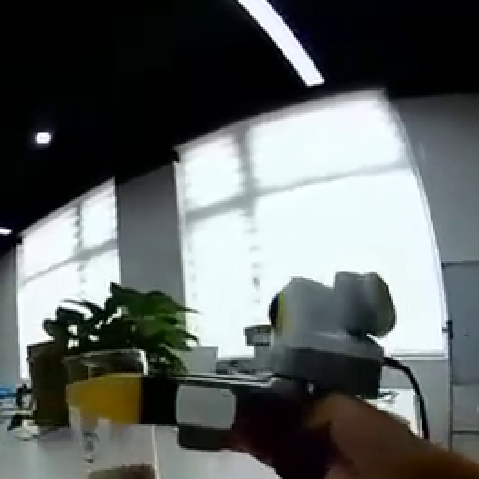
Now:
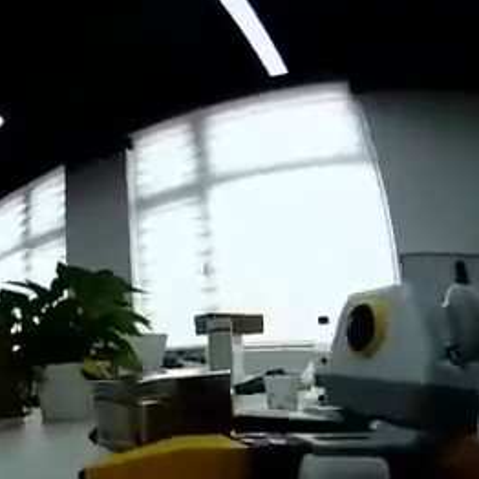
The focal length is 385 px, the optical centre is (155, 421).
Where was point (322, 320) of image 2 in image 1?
hidden
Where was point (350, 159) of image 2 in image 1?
[391, 168]
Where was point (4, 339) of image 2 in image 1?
[61, 353]
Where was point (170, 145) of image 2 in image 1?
[217, 157]
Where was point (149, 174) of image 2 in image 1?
[197, 187]
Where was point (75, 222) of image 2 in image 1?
[127, 233]
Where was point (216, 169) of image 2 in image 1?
[262, 181]
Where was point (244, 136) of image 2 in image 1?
[287, 146]
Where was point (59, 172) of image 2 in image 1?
[109, 185]
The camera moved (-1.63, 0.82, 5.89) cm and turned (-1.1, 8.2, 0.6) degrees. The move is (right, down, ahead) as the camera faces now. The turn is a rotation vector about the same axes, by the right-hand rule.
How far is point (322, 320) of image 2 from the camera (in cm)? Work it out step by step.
Same point in image 1: hidden, so can't triangulate
Depth by eye ≈ 92.7 cm
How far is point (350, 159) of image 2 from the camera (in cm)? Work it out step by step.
Same point in image 1: (391, 168)
Lens distortion: too large to triangulate
Depth by eye ≈ 163.4 cm
